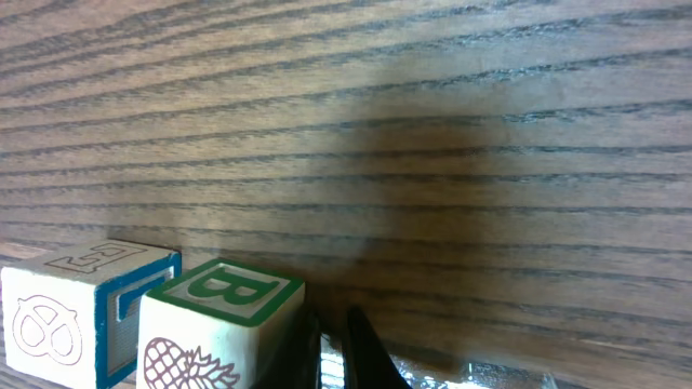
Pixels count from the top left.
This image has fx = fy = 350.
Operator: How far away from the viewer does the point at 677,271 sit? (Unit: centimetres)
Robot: 7.7 centimeters
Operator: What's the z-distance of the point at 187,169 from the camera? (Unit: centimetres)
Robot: 10.6 centimeters
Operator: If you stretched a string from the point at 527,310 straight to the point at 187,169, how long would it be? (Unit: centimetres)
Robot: 10.1 centimeters
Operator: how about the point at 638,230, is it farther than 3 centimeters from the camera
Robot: yes
